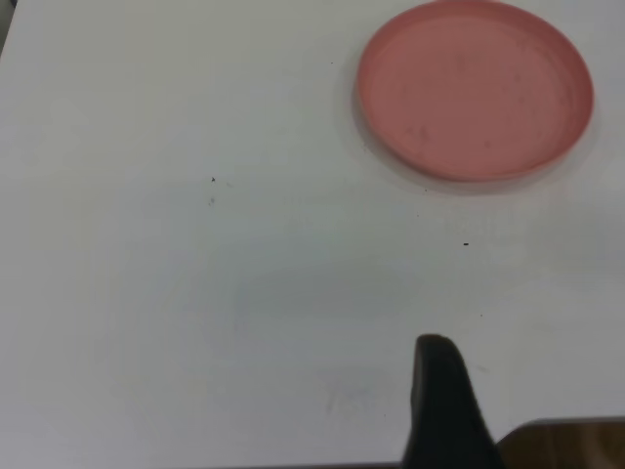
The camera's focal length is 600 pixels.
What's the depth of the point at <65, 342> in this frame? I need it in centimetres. 43.4 cm.
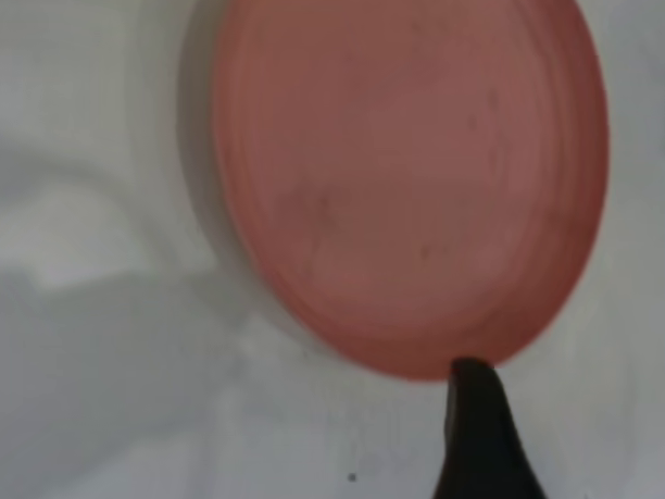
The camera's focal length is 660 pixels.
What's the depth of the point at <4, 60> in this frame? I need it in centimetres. 21.0 cm.
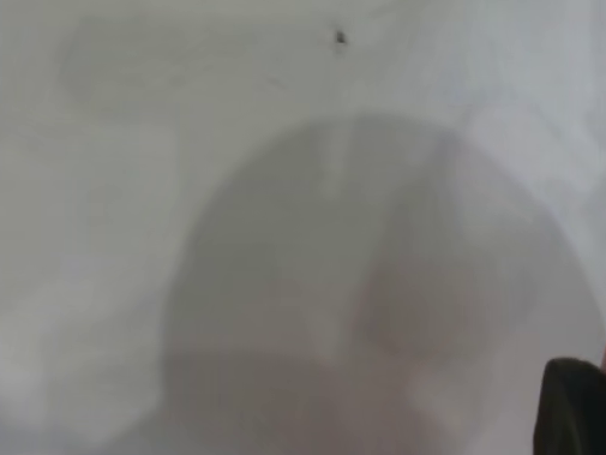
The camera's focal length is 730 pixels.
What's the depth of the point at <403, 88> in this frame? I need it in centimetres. 27.1 cm.
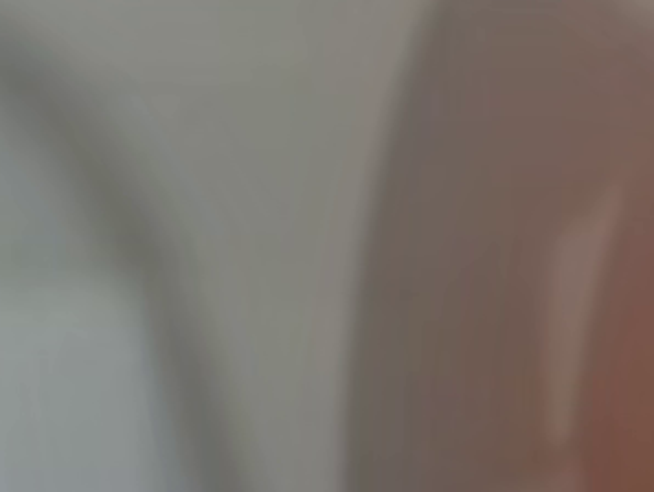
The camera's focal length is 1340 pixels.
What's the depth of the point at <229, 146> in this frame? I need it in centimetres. 11.9 cm.
